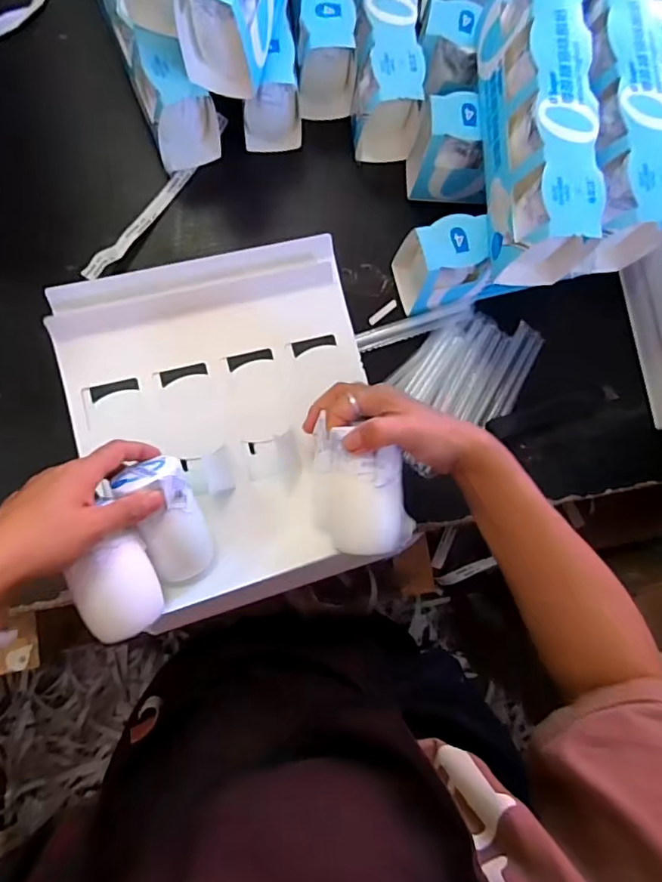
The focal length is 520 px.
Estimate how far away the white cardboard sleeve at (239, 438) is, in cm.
49.1
